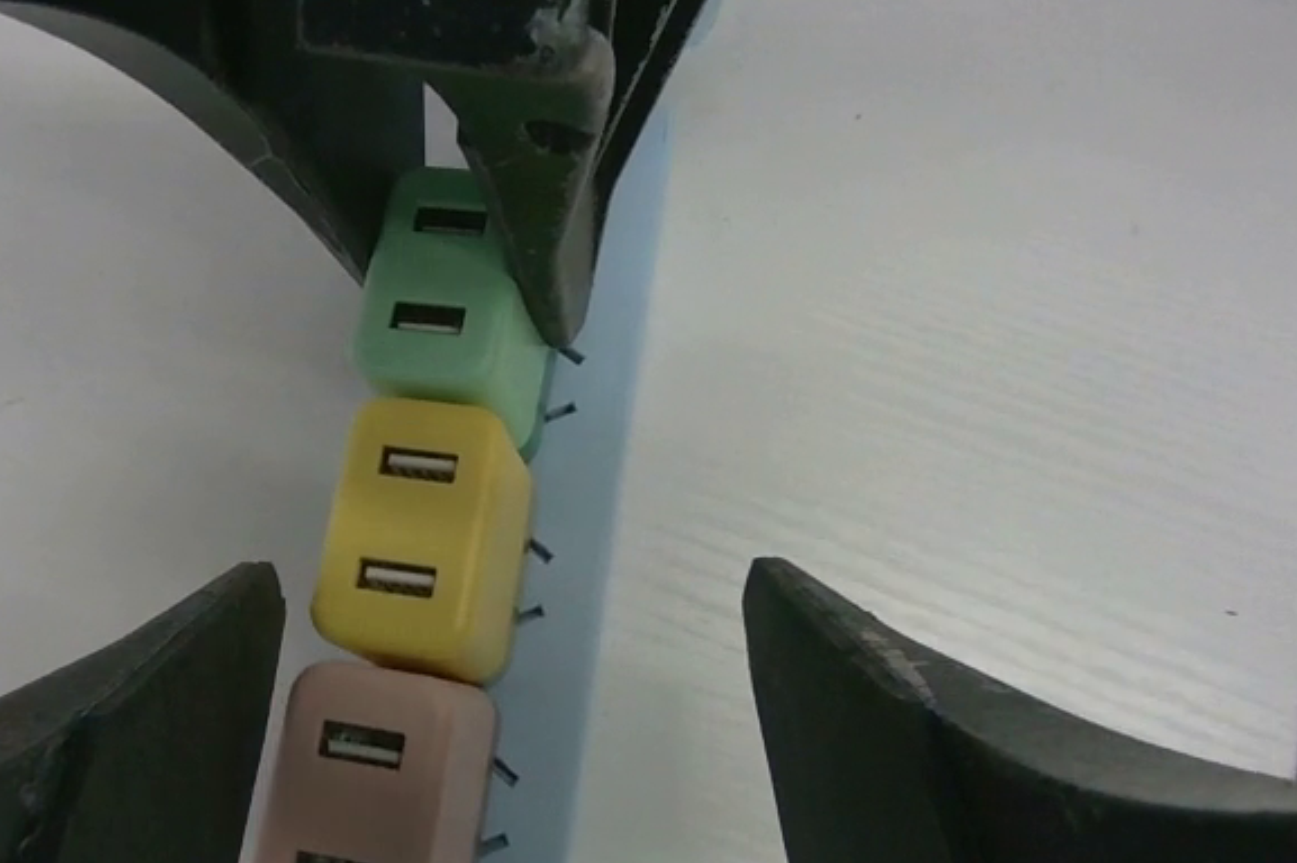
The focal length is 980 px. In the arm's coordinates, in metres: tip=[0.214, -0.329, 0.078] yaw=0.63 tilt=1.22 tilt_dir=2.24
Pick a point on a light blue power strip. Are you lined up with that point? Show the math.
Light blue power strip: at (572, 569)
Going straight down, the gripper lands at: (515, 583)
Gap right in the picture ≈ 0.005 m
Gap up in the picture ≈ 0.016 m
Picture right, in the arm's axes = (cos(yaw), sin(yaw)) = (cos(0.63), sin(0.63)) = (0.808, 0.589)
Picture up, in the arm's axes = (-sin(yaw), cos(yaw)) = (-0.589, 0.808)
Move = gap right * picture right + gap up * picture up = 0.005 * (0.808, 0.589) + 0.016 * (-0.589, 0.808) = (-0.005, 0.016) m
Goal = tip + move = (0.214, -0.329) + (-0.005, 0.016) = (0.209, -0.313) m
Distance to move = sqrt((-0.005)^2 + 0.016^2) = 0.017 m
Lined up (within 0.02 m)? 0.017 < 0.02, so yes
